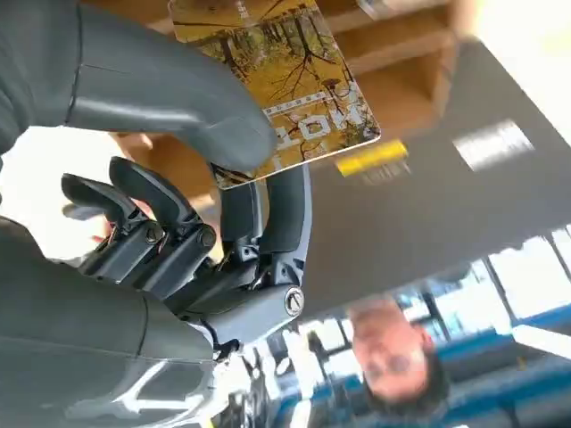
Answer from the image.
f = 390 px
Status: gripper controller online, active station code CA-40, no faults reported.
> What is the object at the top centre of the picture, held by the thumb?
It is a card printed with a picture of trees in yellow and brown tones.
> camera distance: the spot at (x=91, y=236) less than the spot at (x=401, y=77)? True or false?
false
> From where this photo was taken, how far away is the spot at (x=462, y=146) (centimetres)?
around 40.8 cm
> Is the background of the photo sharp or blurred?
The background is blurred, while the robot hand in front is fairly sharp.
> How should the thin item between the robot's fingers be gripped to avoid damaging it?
Pinch it gently but firmly near its edge so that it doesn't bend or slip.
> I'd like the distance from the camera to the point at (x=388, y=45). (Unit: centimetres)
around 22.2 cm
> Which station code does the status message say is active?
CA-40
